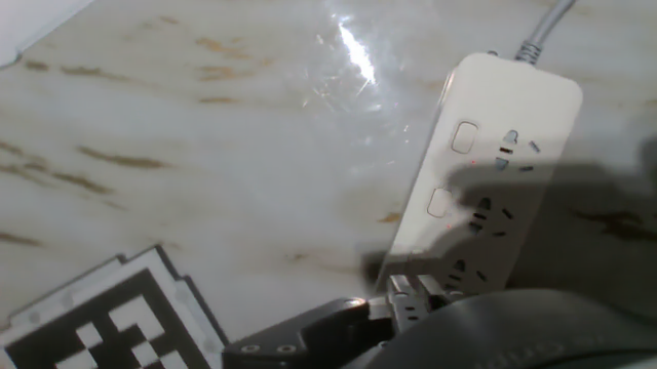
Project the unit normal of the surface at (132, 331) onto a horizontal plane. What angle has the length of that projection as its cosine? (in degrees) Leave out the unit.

89

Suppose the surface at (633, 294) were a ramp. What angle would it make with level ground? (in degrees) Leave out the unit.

0

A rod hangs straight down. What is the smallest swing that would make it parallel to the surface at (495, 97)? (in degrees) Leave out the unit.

88

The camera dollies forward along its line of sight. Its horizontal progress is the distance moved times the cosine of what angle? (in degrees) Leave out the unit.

78

